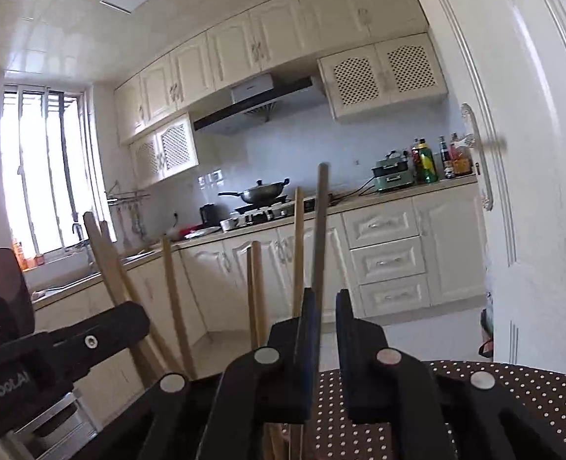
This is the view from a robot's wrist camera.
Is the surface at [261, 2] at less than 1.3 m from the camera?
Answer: no
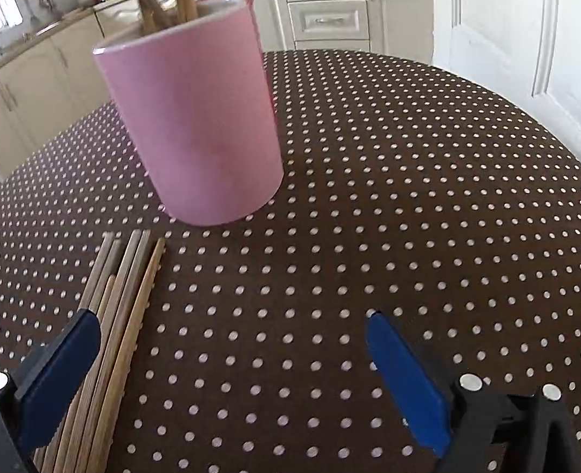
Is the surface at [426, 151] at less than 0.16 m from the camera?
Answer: no
